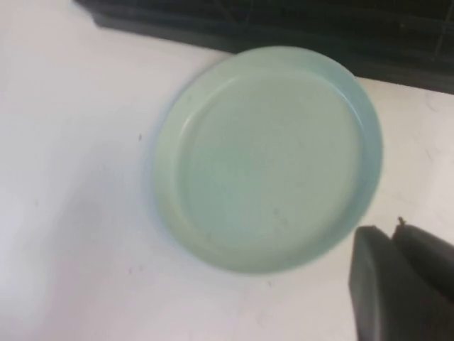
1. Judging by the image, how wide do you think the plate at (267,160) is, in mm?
~199 millimeters.
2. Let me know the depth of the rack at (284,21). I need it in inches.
~13.6 inches.
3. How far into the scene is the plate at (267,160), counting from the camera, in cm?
~35.6 centimeters.
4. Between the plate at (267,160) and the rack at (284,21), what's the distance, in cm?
~11.2 centimeters.
